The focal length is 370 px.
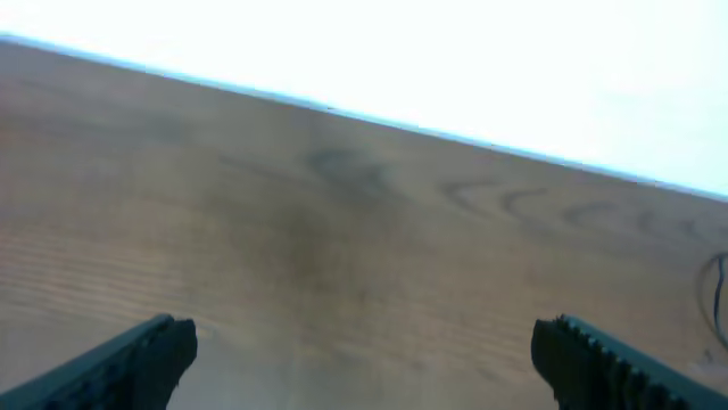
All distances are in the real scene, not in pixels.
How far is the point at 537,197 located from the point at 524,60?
0.696 feet

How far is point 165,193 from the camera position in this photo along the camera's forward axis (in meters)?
0.45

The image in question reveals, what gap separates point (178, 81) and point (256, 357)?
1.322 feet

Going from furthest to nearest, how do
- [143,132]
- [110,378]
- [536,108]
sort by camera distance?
[536,108]
[143,132]
[110,378]

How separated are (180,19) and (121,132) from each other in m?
0.16

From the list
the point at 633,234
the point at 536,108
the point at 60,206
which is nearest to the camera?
the point at 60,206

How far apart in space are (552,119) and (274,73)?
16.13 inches

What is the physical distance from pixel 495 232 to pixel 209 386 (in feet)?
1.32

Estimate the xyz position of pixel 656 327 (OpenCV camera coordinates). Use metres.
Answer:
(0.403, 0.170, 0.508)

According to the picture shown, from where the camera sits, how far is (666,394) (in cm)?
6.0

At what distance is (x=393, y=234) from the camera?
0.49 meters

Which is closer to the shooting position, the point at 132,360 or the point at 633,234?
the point at 132,360

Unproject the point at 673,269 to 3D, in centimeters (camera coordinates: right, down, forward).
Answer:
(47.3, 9.9, 56.3)

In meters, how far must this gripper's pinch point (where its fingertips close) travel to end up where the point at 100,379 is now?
0.06

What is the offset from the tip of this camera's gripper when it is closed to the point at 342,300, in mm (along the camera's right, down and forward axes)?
(-27, 78, 341)

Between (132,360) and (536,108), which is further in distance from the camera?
(536,108)

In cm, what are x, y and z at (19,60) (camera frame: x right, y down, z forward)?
(-47.1, -19.6, 49.7)

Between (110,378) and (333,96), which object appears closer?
(110,378)

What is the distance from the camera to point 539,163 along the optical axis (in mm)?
609

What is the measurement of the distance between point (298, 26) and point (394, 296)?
35.2cm

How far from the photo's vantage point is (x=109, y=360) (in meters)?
0.07

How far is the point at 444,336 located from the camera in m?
0.44

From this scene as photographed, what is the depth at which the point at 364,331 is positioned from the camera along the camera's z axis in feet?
1.39

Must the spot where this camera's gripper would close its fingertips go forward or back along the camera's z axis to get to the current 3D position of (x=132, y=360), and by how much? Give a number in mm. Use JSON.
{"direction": "back", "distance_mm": 20}

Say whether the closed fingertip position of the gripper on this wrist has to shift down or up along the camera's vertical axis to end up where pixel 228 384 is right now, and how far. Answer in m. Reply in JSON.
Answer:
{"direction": "down", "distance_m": 0.147}

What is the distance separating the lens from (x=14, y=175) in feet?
1.39

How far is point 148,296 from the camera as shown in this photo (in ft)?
1.29
